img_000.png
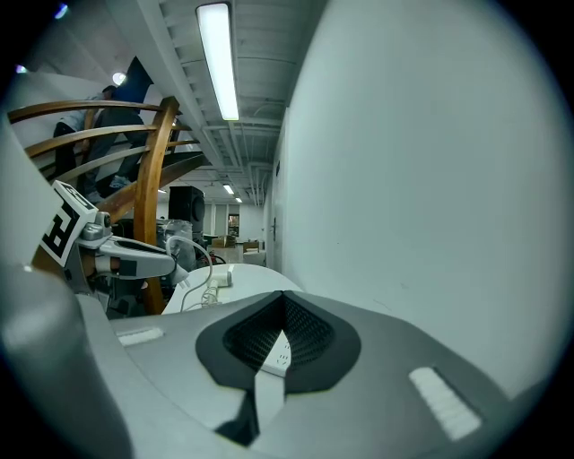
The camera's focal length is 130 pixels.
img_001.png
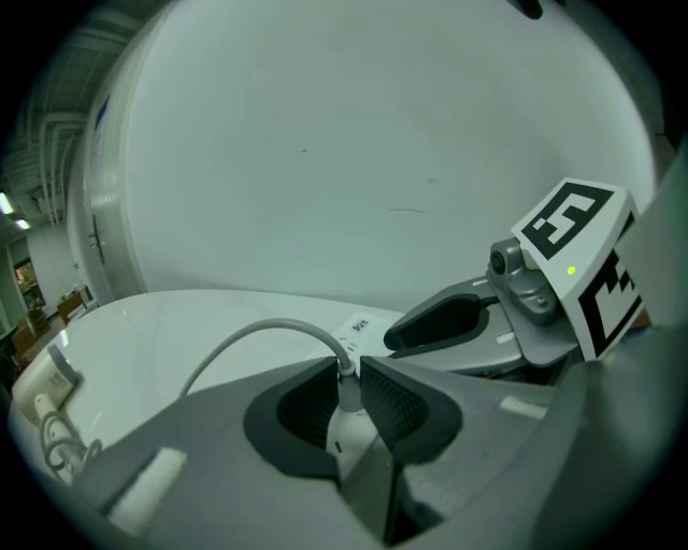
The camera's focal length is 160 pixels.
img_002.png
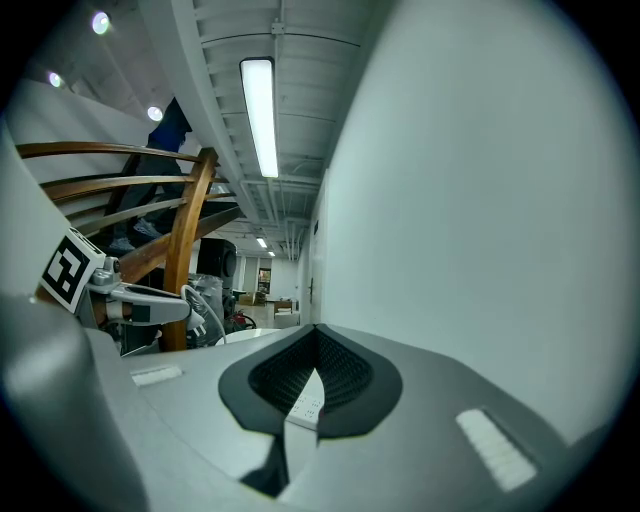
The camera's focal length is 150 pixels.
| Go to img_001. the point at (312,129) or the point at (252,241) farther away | the point at (252,241) |
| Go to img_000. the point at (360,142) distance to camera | 24 cm |
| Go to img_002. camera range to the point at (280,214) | 279 cm |
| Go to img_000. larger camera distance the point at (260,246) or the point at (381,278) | the point at (260,246) |
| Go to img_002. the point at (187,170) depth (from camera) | 224 cm |
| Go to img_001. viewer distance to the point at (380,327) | 19 cm |
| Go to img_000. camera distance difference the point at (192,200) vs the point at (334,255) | 173 cm |
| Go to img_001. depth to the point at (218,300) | 27 cm |
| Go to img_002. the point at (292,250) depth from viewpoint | 382 cm |
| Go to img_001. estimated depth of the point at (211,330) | 20 cm |
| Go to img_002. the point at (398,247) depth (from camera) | 35 cm |
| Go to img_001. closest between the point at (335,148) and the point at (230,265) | the point at (335,148) |
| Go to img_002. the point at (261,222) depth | 306 cm |
